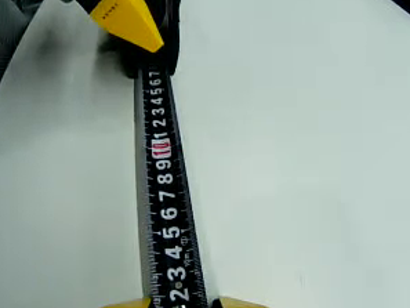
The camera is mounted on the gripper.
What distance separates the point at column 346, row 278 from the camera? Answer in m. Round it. 0.14 meters
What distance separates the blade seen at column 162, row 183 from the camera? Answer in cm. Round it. 15 centimeters
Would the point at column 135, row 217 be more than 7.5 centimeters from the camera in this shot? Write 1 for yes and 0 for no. 1
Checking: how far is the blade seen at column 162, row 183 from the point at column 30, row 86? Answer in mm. 154 millimeters
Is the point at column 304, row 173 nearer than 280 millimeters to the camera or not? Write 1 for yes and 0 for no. 1
